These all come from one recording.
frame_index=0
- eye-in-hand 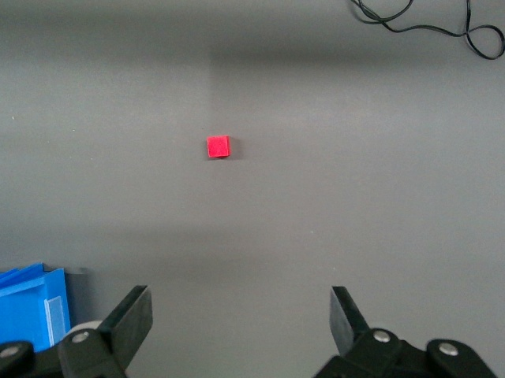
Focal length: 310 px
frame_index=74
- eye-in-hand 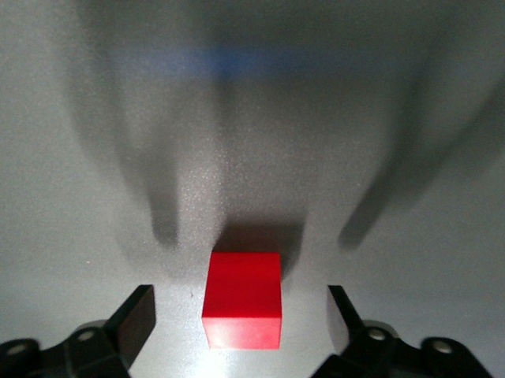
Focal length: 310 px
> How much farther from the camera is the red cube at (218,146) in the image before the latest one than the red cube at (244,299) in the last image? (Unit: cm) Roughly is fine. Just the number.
44
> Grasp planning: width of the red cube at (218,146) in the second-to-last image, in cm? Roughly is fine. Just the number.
4
